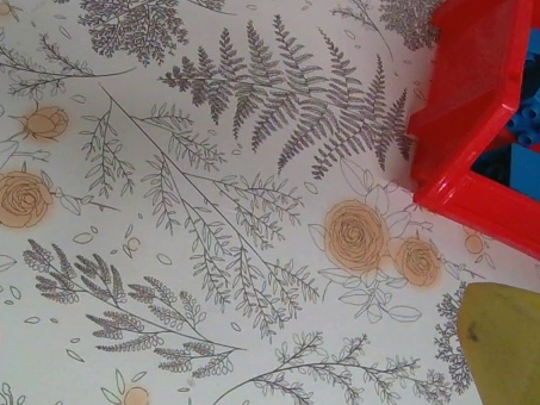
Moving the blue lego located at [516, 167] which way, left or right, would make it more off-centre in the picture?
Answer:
right
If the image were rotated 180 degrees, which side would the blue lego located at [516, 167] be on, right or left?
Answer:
left
